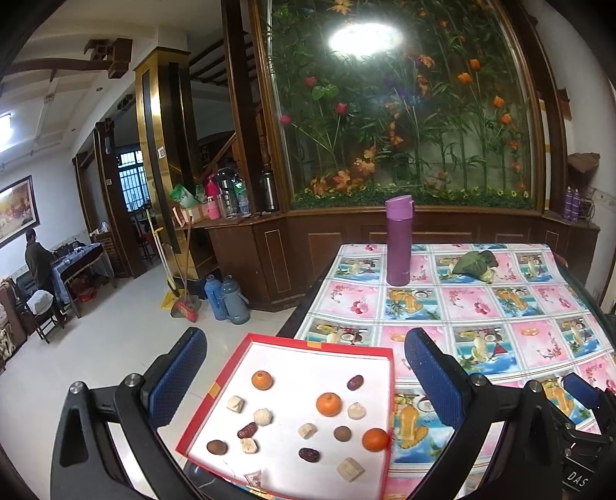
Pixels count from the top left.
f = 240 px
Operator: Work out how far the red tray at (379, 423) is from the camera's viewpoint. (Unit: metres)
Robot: Close to 0.259 metres.
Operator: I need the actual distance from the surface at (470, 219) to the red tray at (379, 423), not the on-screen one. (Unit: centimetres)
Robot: It's about 137.6 centimetres.
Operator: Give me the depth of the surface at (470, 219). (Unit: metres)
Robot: I'd say 1.184 metres.
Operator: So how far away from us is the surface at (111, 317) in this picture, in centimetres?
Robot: Approximately 203.4 centimetres.
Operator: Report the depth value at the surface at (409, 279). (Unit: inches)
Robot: It's 22.6 inches away.
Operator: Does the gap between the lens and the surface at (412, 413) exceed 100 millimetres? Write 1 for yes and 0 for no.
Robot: 1
